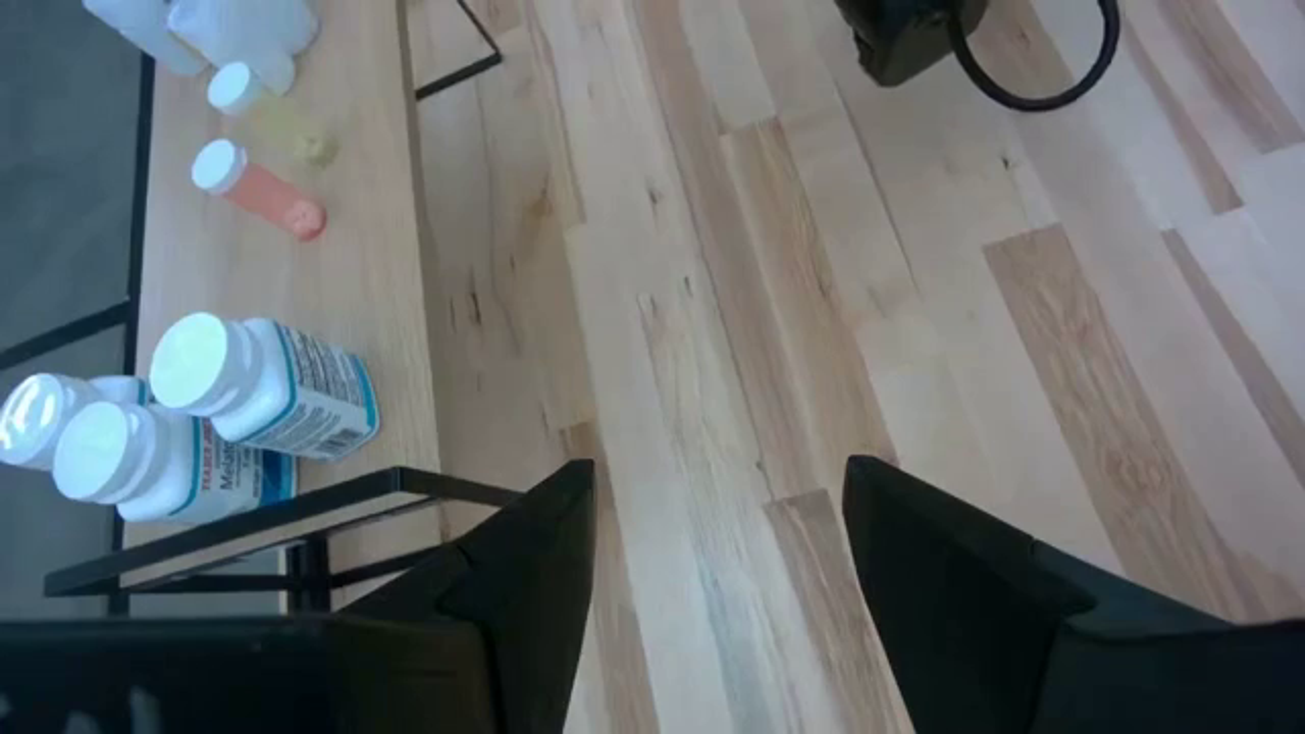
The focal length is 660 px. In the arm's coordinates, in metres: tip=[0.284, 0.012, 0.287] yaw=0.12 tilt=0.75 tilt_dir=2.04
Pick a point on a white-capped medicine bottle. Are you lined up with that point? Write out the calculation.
White-capped medicine bottle: pixel (247, 374)
Spot straight below the gripper: (836, 573)
Error right in the picture ≈ -0.204 m
Error up in the picture ≈ 0.067 m
Picture right, in the arm's axes = (cos(yaw), sin(yaw)) = (cos(0.12), sin(0.12)) = (0.993, 0.120)
Picture up, in the arm's axes = (-sin(yaw), cos(yaw)) = (-0.120, 0.993)
Move = error right × picture right + error up × picture up = -0.204 × (0.993, 0.120) + 0.067 × (-0.120, 0.993) = (-0.211, 0.042) m
Goal = tip + move = (0.284, 0.012) + (-0.211, 0.042) = (0.073, 0.054) m
Length of the move = √((-0.211)² + 0.042²) = 0.215 m
Lined up (within 0.02 m)? 0.215 ≥ 0.02, so no
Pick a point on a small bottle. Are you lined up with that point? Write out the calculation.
Small bottle: pixel (229, 176)
Spot straight below the gripper: (836, 573)
Error right in the picture ≈ -0.257 m
Error up in the picture ≈ 0.177 m
Picture right, in the arm's axes = (cos(yaw), sin(yaw)) = (cos(0.12), sin(0.12)) = (0.993, 0.120)
Picture up, in the arm's axes = (-sin(yaw), cos(yaw)) = (-0.120, 0.993)
Move = error right × picture right + error up × picture up = -0.257 × (0.993, 0.120) + 0.177 × (-0.120, 0.993) = (-0.276, 0.145) m
Goal = tip + move = (0.284, 0.012) + (-0.276, 0.145) = (0.008, 0.157) m
Length of the move = √((-0.276)² + 0.145²) = 0.312 m
Lined up (within 0.02 m)? 0.312 ≥ 0.02, so no
